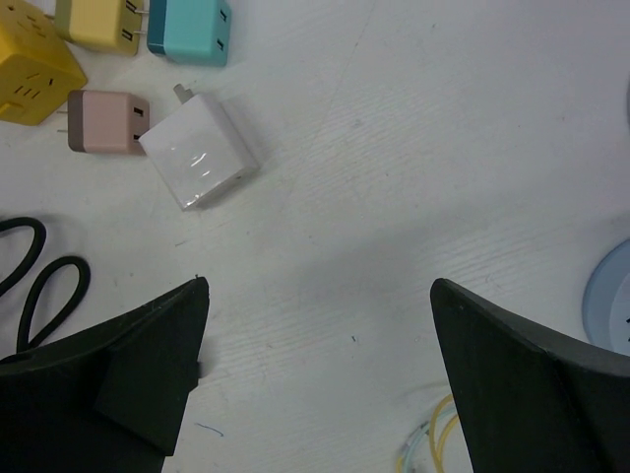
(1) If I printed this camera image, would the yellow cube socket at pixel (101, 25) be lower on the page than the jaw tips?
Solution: no
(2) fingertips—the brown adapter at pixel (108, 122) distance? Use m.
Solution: roughly 0.198 m
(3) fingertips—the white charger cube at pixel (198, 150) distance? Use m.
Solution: roughly 0.142 m
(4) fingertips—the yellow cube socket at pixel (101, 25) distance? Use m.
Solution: roughly 0.231 m
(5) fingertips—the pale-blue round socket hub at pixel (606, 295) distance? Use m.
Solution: roughly 0.195 m
